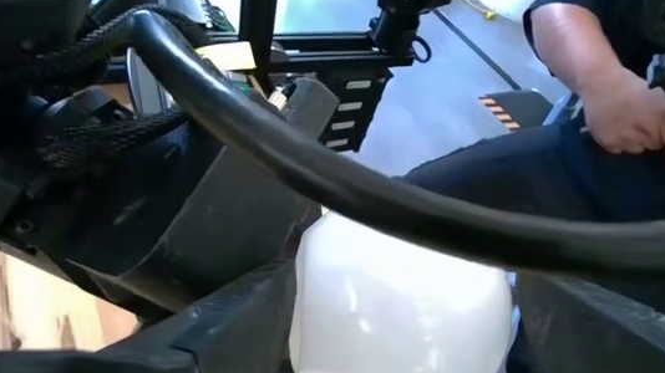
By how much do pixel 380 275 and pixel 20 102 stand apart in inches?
3.95

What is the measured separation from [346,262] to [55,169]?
7.9 centimetres

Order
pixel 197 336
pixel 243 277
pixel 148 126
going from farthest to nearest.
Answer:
pixel 148 126, pixel 243 277, pixel 197 336

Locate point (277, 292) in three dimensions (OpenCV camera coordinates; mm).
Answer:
(-12, 24, 90)

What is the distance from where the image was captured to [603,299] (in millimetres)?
74

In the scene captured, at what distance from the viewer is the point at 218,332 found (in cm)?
6.5

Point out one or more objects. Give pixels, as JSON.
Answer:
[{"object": "lightbulb", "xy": [401, 318]}]

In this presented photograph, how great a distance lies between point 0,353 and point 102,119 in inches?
3.37

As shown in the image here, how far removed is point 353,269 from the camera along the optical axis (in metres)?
0.10

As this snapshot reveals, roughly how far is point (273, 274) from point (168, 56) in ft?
0.16

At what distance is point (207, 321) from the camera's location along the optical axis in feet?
0.22

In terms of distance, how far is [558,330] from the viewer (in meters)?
0.08

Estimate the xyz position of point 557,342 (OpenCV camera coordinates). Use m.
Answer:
(0.047, 0.033, 0.080)

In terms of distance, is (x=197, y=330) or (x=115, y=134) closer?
(x=197, y=330)

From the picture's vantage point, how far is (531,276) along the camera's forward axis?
3.56 inches

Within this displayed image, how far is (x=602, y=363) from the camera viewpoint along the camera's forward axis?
6.6 cm

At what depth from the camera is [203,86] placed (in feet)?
0.22

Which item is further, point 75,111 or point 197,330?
point 75,111
